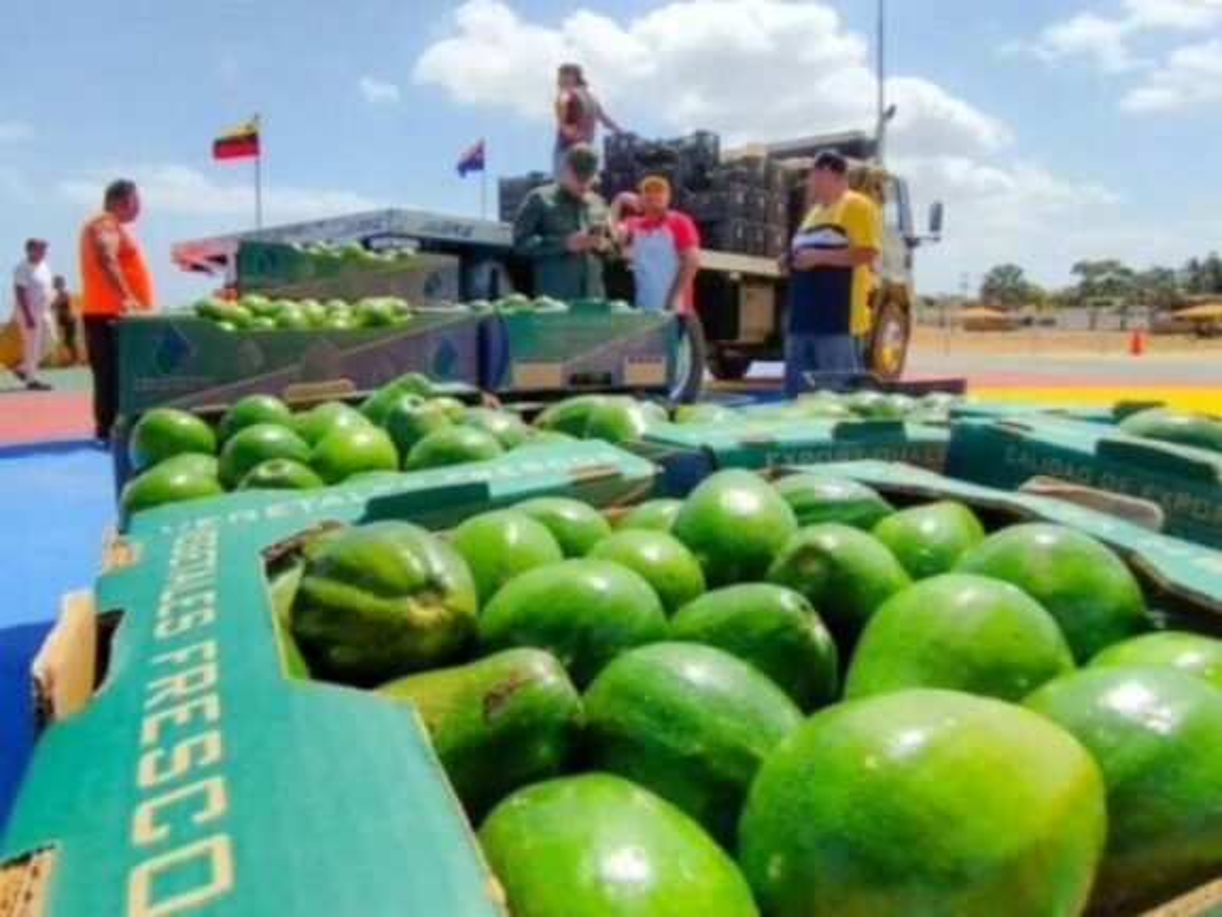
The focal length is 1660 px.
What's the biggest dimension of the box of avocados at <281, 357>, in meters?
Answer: 0.45 m
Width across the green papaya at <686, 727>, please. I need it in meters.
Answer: 0.10 m
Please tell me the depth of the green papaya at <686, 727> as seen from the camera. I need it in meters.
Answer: 1.03 m
